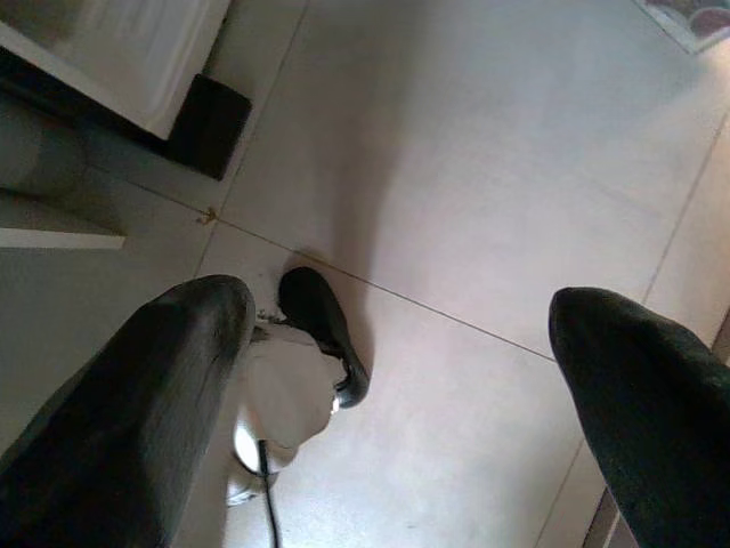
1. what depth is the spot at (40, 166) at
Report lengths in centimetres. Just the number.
54
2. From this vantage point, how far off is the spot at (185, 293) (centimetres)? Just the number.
8
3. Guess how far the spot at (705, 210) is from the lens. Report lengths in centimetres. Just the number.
62
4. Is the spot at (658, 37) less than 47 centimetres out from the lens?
Nope.
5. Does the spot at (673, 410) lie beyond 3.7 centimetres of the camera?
Yep.
